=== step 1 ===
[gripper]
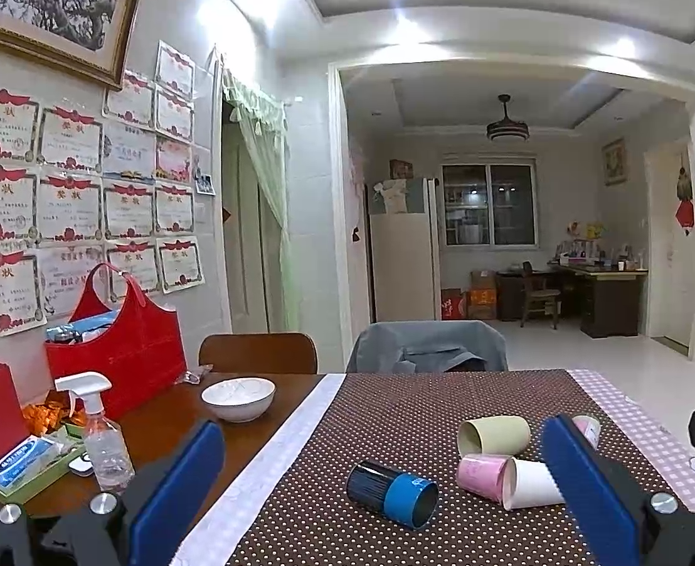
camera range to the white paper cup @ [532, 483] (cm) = 39.7
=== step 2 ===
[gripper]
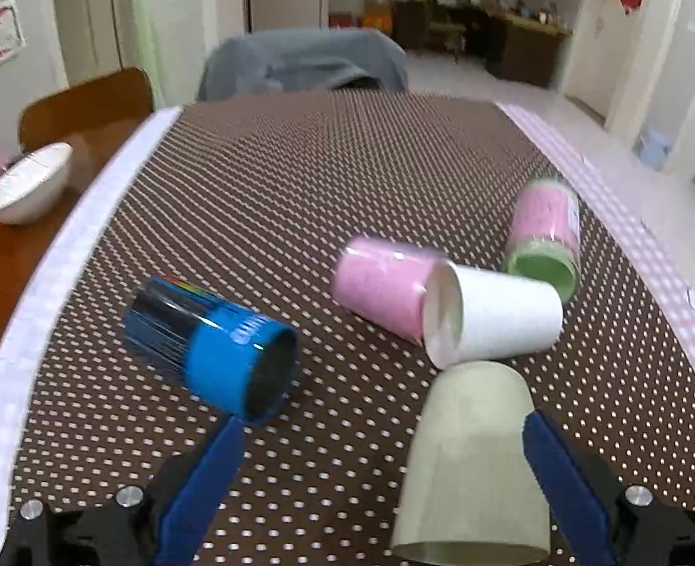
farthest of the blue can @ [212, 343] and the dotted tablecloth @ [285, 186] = dotted tablecloth
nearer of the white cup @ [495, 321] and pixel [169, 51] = white cup @ [495, 321]
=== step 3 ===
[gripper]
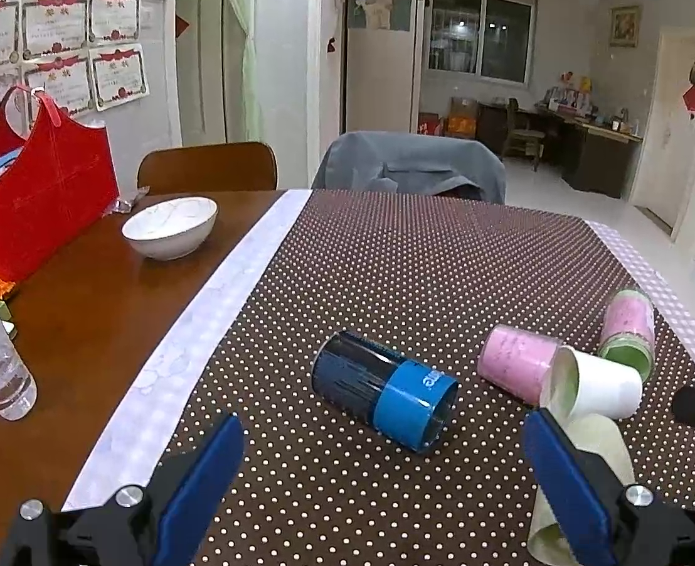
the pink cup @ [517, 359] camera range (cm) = 31.5
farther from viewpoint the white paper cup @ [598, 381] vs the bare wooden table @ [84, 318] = bare wooden table
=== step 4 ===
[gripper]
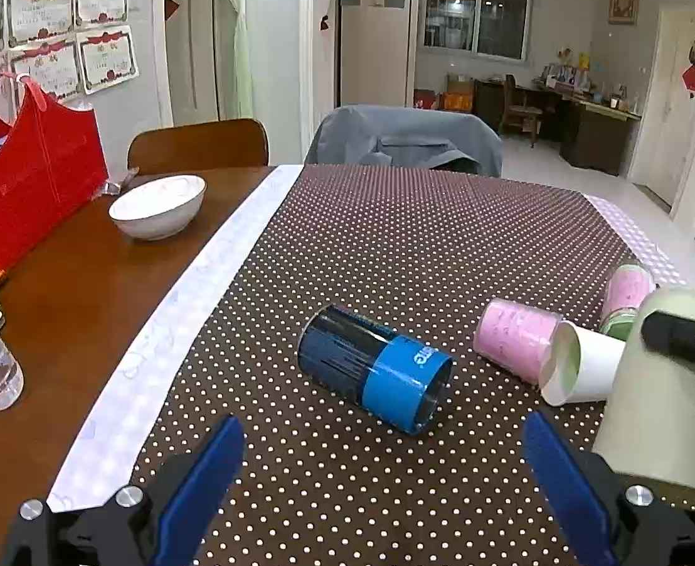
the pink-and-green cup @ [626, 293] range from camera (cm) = 33.0
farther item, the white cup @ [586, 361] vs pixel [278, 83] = pixel [278, 83]
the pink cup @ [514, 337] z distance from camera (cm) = 30.1
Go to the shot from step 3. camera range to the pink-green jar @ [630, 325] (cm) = 32.9
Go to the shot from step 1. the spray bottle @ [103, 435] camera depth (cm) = 45.8
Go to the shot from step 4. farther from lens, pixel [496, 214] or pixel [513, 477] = pixel [496, 214]
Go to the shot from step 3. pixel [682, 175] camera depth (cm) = 257.4
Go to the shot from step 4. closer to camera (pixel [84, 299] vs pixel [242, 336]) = pixel [242, 336]
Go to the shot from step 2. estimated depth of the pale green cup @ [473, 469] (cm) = 15.0
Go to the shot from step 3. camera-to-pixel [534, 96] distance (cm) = 421.3
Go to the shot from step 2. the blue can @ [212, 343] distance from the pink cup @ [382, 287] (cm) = 11.5
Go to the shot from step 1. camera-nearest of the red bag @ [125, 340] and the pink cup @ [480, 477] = pink cup
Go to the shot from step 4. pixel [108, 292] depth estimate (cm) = 44.5
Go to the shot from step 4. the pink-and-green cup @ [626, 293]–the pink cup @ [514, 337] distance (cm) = 16.1
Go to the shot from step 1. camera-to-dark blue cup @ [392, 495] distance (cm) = 41.8
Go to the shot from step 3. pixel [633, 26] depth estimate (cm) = 268.7
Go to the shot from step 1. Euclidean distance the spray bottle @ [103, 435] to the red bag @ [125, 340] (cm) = 45.4
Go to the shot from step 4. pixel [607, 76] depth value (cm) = 334.4
